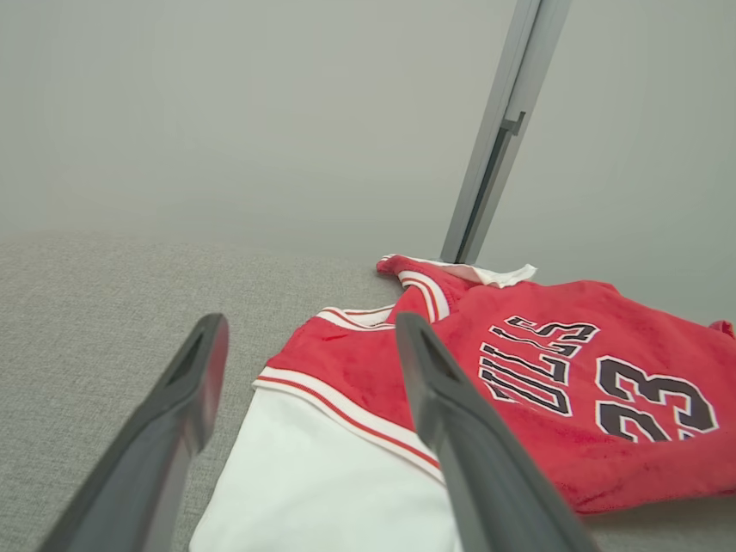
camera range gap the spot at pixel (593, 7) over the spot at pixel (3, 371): 38.9 centimeters.
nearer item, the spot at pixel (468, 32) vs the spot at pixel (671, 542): The spot at pixel (671, 542).
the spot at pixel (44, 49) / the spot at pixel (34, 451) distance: 69.3 centimeters.
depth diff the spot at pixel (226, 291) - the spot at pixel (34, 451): 15.7 centimeters.
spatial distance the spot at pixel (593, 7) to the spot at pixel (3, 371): 78.2 centimeters.
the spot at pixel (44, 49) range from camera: 60.5 centimeters.
